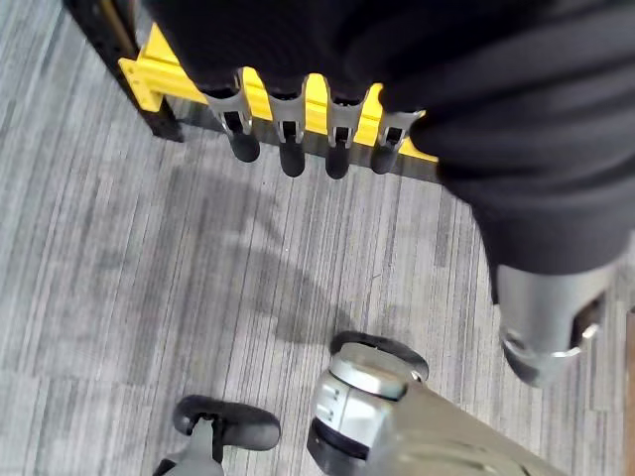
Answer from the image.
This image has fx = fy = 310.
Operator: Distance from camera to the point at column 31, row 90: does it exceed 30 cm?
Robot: Yes.
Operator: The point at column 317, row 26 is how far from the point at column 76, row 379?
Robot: I get 68.4 cm.
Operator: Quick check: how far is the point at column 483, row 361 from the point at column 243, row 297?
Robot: Looks like 50.6 cm.
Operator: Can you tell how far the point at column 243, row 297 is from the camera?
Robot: 58.3 cm from the camera.
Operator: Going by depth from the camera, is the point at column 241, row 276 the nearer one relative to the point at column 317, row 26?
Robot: No.
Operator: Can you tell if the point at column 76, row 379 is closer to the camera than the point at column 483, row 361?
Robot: Yes.
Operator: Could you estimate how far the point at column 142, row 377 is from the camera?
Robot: The point at column 142, row 377 sits about 54.7 cm away.
